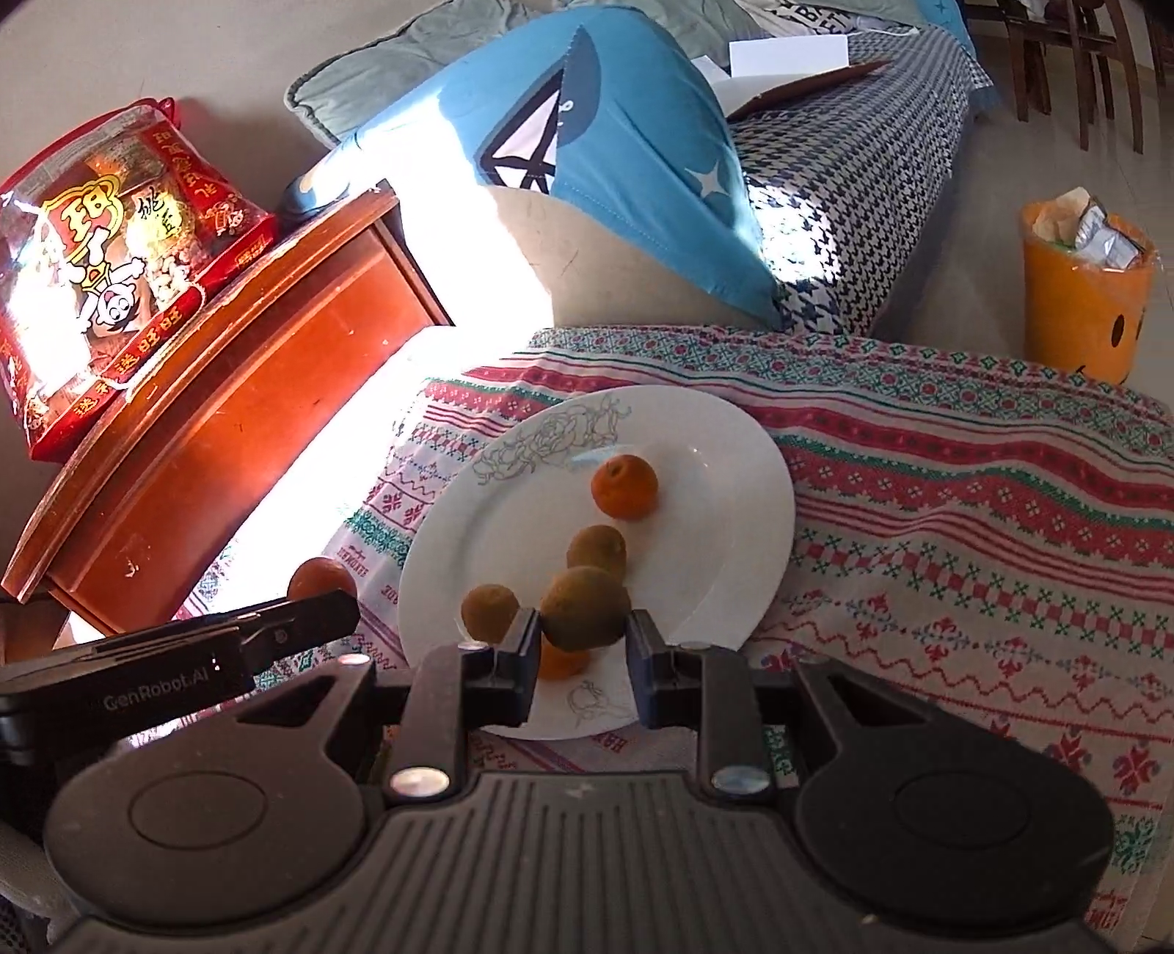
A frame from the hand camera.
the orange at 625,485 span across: 0.03 m
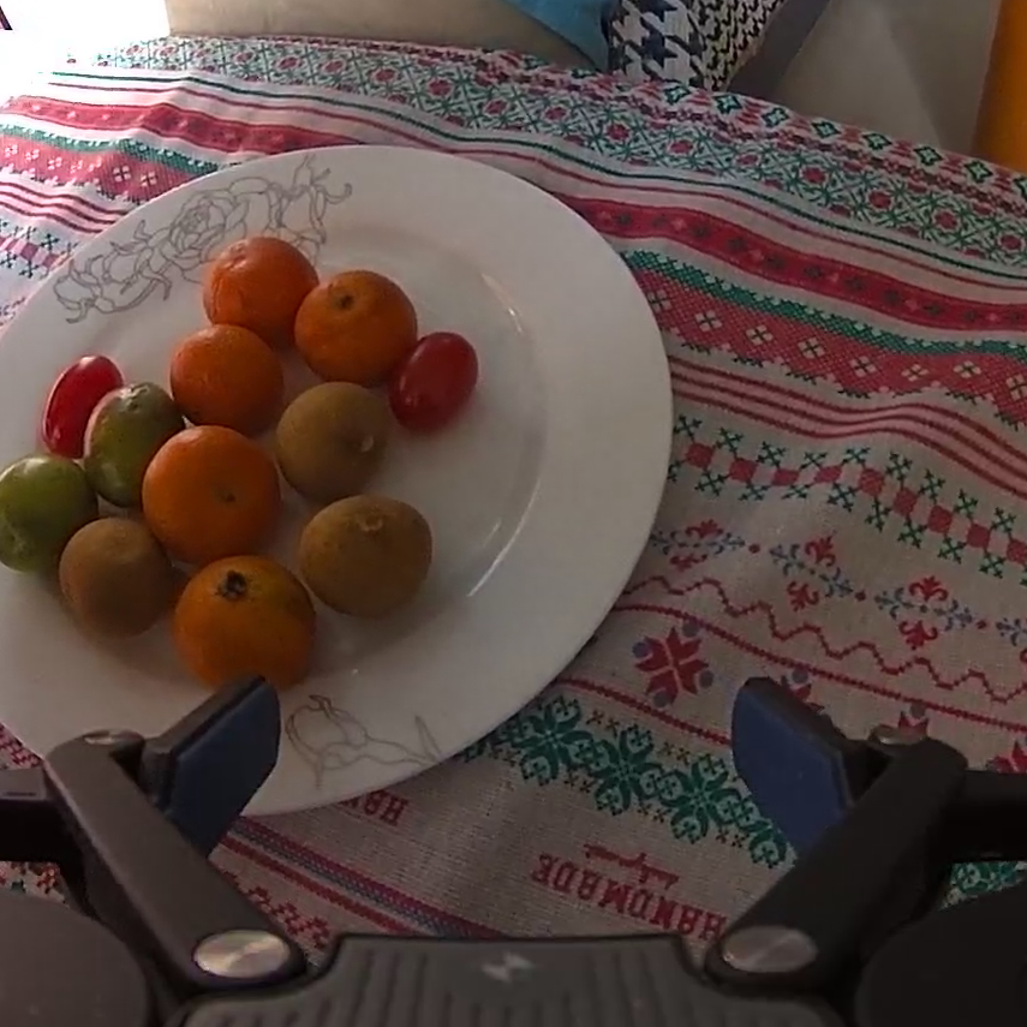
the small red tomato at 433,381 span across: 0.02 m
